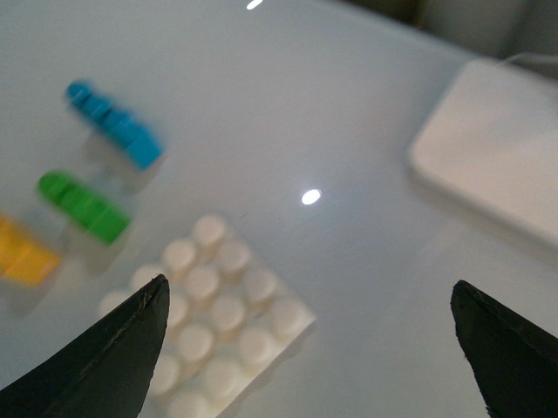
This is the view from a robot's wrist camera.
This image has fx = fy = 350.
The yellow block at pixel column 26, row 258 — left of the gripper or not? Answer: Yep
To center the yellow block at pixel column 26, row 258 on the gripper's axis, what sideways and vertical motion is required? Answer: Left by 22.2 centimeters, down by 10.9 centimeters
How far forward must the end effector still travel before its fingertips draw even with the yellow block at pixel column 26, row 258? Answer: Approximately 15.6 centimeters
